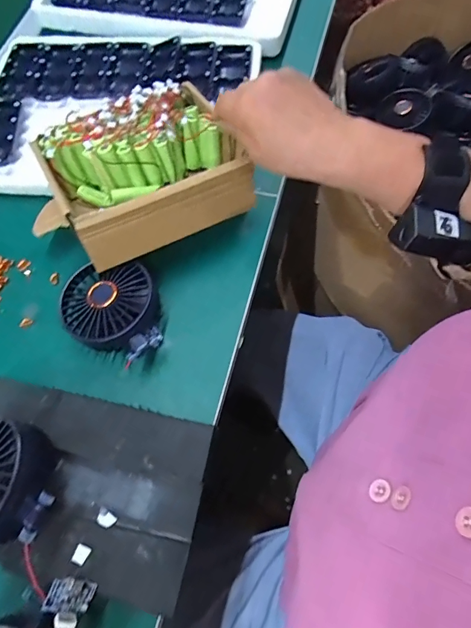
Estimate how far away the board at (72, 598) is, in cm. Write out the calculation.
Endpoints: (46, 595), (95, 594)
Physical span ~ 3.4 cm
Span in pixels = sqrt((95 - 46)**2 + (595 - 594)**2) = 49 px
Focal length ~ 410 px
Distance = focal length * physical span / span in pixels = 410 * 3.4 / 49 = 28.4 cm
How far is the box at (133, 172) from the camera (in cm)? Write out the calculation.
Endpoints: (53, 217), (236, 141)
Physical span ~ 18.7 cm
Span in pixels = sqrt((236 - 53)**2 + (217 - 141)**2) = 198 px
Distance = focal length * physical span / span in pixels = 410 * 18.7 / 198 = 38.7 cm
